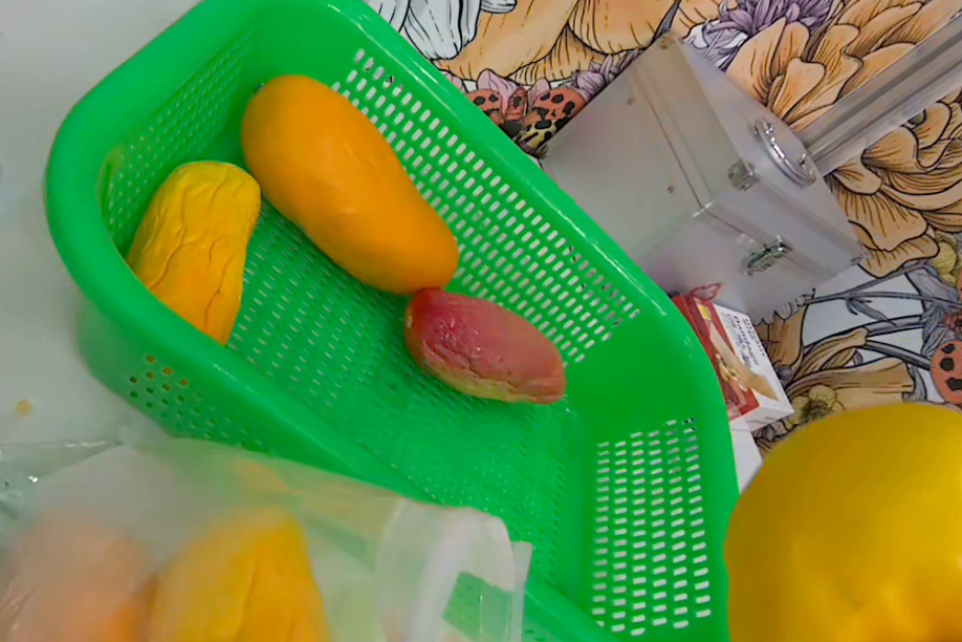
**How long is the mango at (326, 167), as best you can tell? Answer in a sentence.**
I make the mango at (326, 167) about 5.8 in.

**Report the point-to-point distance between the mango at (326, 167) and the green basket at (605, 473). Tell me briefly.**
Straight line: 10.4 in.

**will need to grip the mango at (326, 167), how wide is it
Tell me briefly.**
Roughly 2.7 in.

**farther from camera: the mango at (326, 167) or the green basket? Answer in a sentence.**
The farther one is the green basket.

